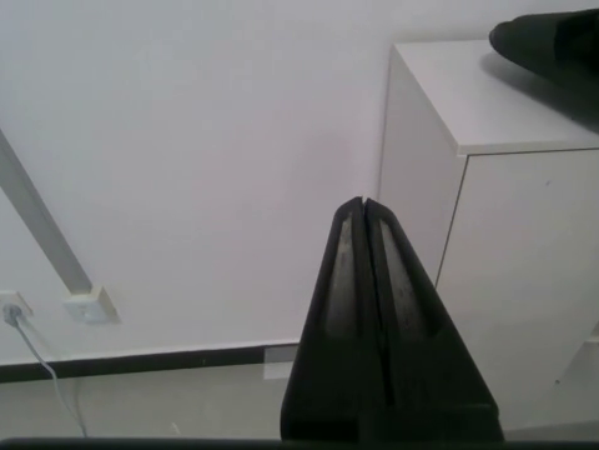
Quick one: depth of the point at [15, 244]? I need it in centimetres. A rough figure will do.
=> It's 78 centimetres away.
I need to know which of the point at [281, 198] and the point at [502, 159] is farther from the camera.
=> The point at [281, 198] lies farther out.
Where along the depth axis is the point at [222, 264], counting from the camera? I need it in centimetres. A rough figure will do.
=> About 82 centimetres from the camera.
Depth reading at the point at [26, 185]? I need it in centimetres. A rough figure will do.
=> It's roughly 69 centimetres from the lens.
